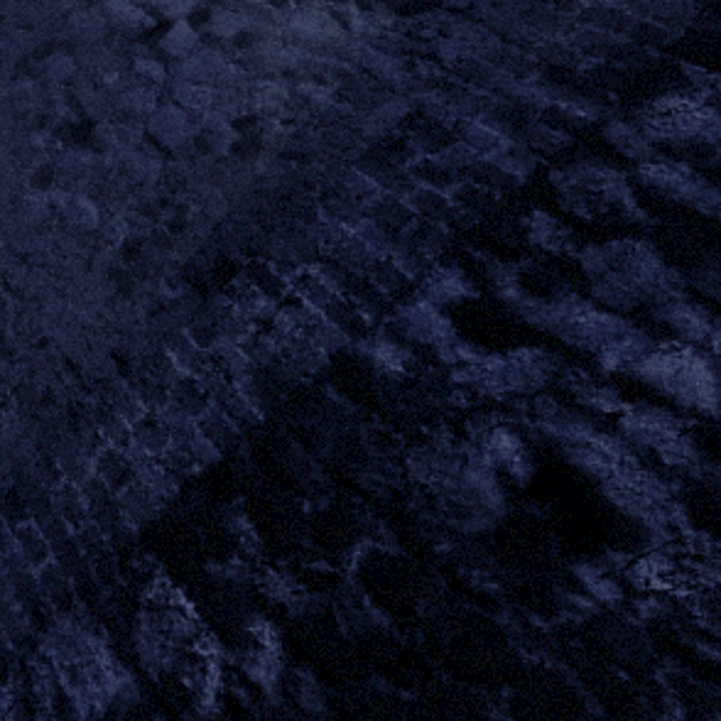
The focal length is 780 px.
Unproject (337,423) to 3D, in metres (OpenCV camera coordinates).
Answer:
(-0.07, 0.16, 1.96)

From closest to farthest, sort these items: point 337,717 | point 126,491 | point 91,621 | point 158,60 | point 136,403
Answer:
point 337,717, point 91,621, point 126,491, point 136,403, point 158,60

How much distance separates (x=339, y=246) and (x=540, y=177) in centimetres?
54

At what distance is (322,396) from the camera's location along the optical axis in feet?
6.60

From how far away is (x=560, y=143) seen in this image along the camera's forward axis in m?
2.17

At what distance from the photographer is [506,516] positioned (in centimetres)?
173

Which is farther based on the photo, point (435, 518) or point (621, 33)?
point (621, 33)

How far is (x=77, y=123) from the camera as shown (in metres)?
4.01

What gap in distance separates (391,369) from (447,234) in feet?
1.32

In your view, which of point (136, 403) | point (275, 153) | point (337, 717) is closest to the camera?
point (337, 717)

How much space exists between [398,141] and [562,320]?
77 centimetres

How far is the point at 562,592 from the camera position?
162 centimetres

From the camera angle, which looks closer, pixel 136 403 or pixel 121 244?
pixel 136 403

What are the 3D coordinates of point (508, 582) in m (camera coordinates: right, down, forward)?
(0.30, 0.47, 1.66)

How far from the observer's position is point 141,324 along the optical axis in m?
3.29

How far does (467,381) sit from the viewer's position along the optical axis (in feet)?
6.27

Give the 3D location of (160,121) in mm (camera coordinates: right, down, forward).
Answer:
(-982, -1138, 3806)

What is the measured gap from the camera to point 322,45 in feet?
12.0

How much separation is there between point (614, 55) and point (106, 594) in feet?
6.33

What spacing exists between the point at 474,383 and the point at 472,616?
1.79 ft

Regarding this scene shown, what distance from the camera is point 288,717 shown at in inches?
64.6

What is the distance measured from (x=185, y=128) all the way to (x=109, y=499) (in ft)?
7.29
